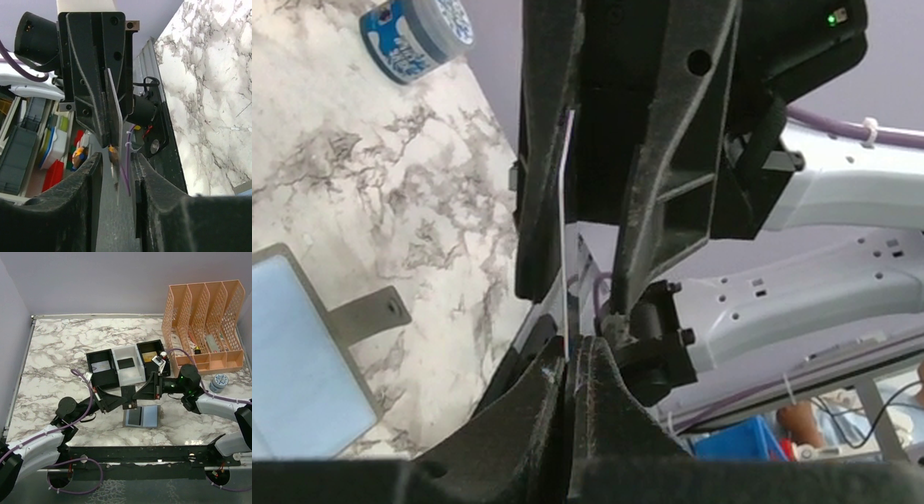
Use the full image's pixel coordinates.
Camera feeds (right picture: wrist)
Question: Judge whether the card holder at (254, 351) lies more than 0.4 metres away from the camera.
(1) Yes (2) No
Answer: 2

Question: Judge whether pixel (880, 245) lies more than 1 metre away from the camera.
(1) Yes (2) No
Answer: 2

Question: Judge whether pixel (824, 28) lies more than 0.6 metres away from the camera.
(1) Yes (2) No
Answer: 2

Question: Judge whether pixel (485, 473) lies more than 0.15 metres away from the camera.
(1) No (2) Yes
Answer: 1

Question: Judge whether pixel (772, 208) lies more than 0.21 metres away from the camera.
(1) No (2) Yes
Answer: 2

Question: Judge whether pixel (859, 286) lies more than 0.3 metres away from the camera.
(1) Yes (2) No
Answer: 1

